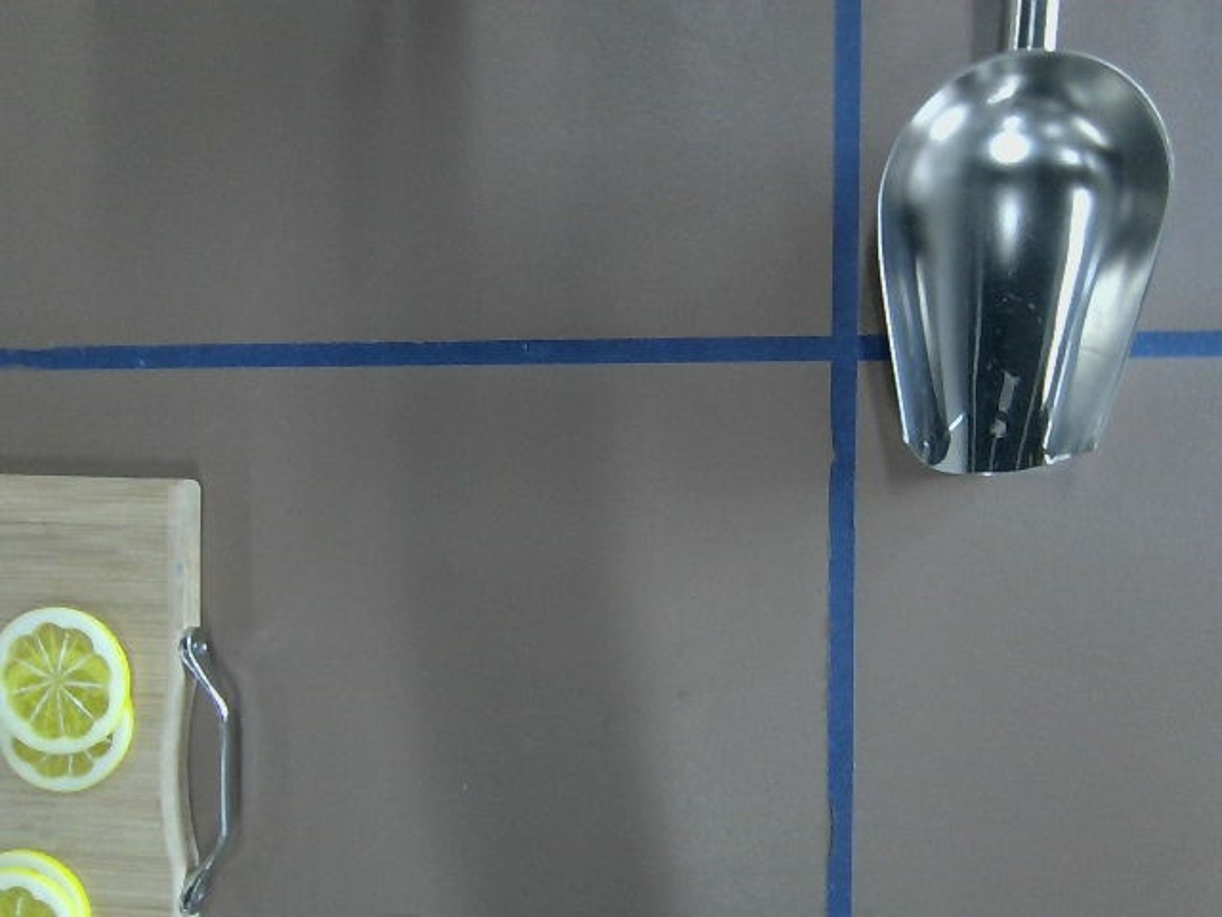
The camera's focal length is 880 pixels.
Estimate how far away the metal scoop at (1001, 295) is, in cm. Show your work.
Physical size ≈ 15.3 cm
Opposite edges: (964, 473), (1055, 47)
Size in pixels = √((1055 - 964)² + (473 - 47)²) = 436 px
Distance from the camera = focal length × physical size / size in pixels = 880 × 15.3 / 436 = 30.9 cm
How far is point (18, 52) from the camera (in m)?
0.37
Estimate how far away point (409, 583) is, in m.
0.37
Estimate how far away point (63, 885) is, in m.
0.36
